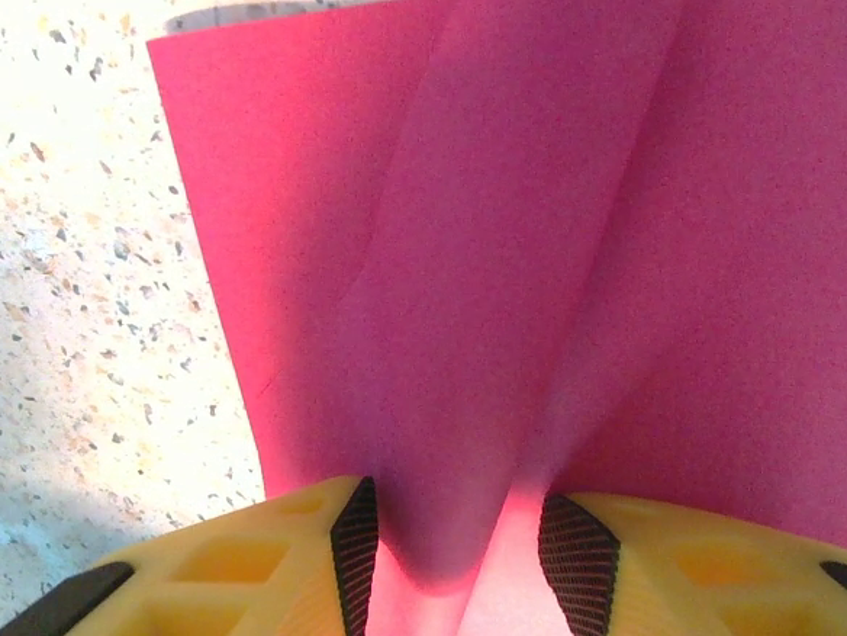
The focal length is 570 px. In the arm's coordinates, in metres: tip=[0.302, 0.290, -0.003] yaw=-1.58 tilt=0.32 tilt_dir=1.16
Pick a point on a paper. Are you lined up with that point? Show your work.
Paper: at (562, 233)
Going straight down, the gripper lands at: (474, 504)
Gap right in the picture ~ 0.013 m
Gap up in the picture ~ 0.046 m
Picture right, in the arm's axes = (cos(yaw), sin(yaw)) = (cos(-1.58), sin(-1.58)) = (-0.009, -1.000)
Picture up, in the arm's axes = (-sin(yaw), cos(yaw)) = (1.000, -0.009)
Move = gap right * picture right + gap up * picture up = 0.013 * (-0.009, -1.000) + 0.046 * (1.000, -0.009) = (0.046, -0.013) m
Target = tip + move = (0.302, 0.290) + (0.046, -0.013) = (0.348, 0.277) m
Distance to move = sqrt(0.046**2 + (-0.013)**2) = 0.048 m
Lined up (within 0.02 m)? 0.048 >= 0.02, so no
